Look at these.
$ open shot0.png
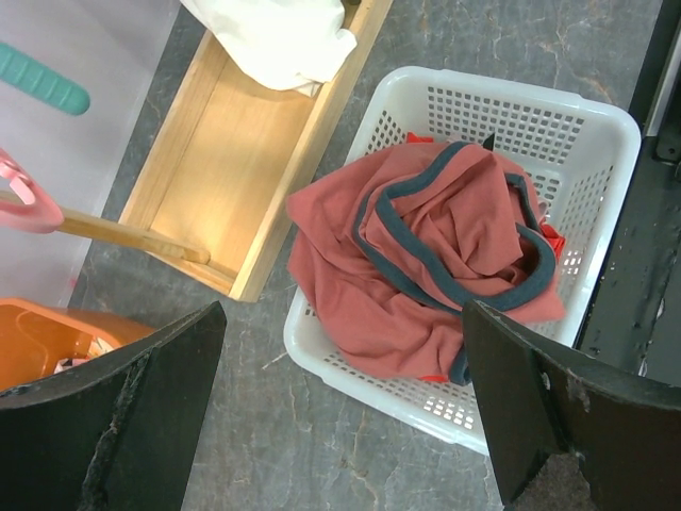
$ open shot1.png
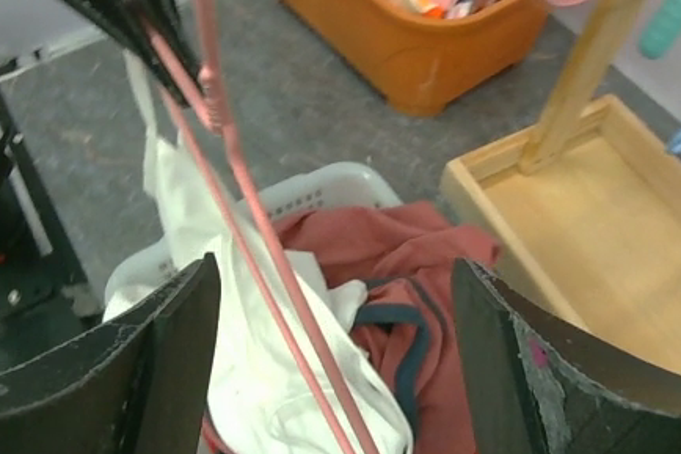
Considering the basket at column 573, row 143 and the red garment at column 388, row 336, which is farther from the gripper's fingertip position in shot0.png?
the basket
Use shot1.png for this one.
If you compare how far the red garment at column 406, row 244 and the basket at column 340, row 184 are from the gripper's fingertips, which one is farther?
the basket
